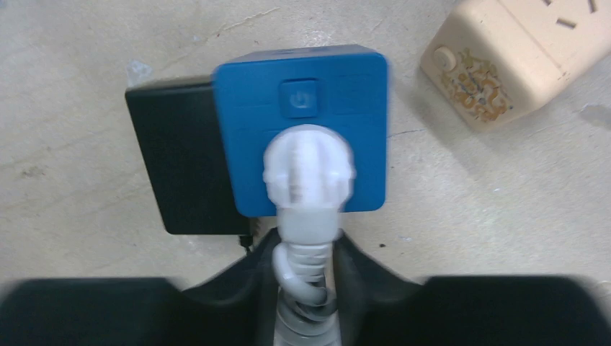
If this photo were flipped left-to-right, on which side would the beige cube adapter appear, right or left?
Left.
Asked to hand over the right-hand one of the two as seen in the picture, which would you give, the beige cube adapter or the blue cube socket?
The beige cube adapter.
